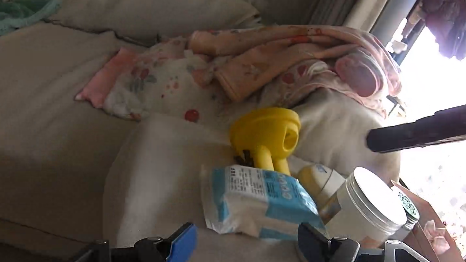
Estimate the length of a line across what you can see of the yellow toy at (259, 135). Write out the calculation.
True size ≈ 8.3 cm
Edges: (230, 128), (296, 144)
Size in the image = √((296 − 230)² + (144 − 128)²) = 68 px
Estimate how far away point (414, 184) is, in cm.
196.6
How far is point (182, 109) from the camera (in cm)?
40.4
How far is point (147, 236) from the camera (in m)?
0.176
